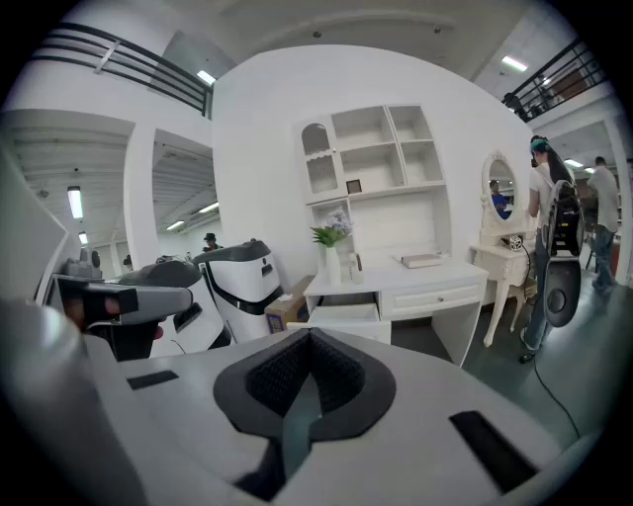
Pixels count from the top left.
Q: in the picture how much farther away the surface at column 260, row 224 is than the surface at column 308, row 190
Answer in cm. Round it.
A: 42 cm.
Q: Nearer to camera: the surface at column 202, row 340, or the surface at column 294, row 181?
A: The surface at column 202, row 340.
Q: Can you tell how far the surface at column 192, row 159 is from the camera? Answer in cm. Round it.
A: 146 cm.
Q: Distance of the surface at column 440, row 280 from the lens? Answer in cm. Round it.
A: 58 cm.
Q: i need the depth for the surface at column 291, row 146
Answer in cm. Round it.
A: 118 cm.
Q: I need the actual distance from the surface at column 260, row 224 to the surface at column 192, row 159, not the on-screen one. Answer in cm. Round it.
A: 148 cm.
